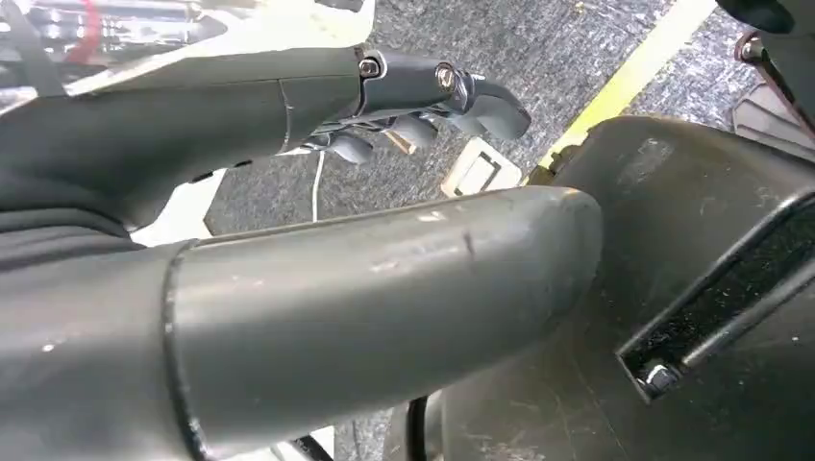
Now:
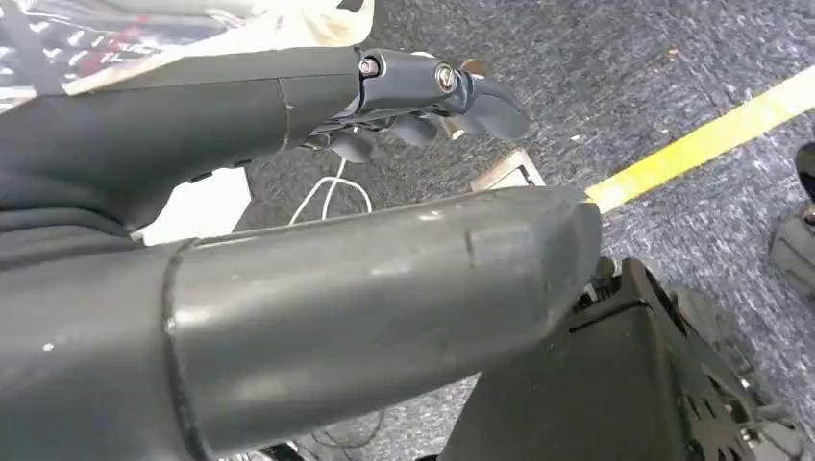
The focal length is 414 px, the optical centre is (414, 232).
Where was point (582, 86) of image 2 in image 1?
[511, 63]
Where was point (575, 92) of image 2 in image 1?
[506, 70]
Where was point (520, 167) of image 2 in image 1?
[481, 154]
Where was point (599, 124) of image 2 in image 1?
[538, 89]
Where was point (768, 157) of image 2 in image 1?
[698, 61]
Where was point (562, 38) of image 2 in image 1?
[479, 29]
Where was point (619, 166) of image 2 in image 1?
[570, 119]
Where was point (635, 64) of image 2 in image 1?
[550, 27]
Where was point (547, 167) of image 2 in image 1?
[505, 145]
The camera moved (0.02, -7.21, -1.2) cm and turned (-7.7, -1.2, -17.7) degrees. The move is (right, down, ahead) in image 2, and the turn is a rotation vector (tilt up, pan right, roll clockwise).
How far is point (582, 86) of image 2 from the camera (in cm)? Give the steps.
Match in image 1: (511, 63)
Lens distortion: small
Corrected for the turn = (511, 63) rotated by (7.7, 1.2, 17.7) degrees = (585, 36)
Disparity in y = 36 - 86 = -50 px
Pixels from centre = 36 - 232 = -196 px
Depth = (focal length * move down - pixels from centre * move ahead) / disparity = (414 * (-7.21) - (-196) * (-1.2)) / (-50) = (-2984.94 - 235.2) / (-50) = -3220.14 / (-50) = 64.4 cm
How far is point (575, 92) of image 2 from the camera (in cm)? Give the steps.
Match in image 1: (506, 70)
Lens distortion: small
Corrected for the turn = (506, 70) rotated by (7.7, 1.2, 17.7) degrees = (578, 42)
Disparity in y = 42 - 92 = -50 px
Pixels from centre = 42 - 232 = -190 px
Depth = (focal length * move down - pixels from centre * move ahead) / disparity = (414 * (-7.21) - (-190) * (-1.2)) / (-50) = (-2984.94 - 228) / (-50) = -3212.94 / (-50) = 64.3 cm
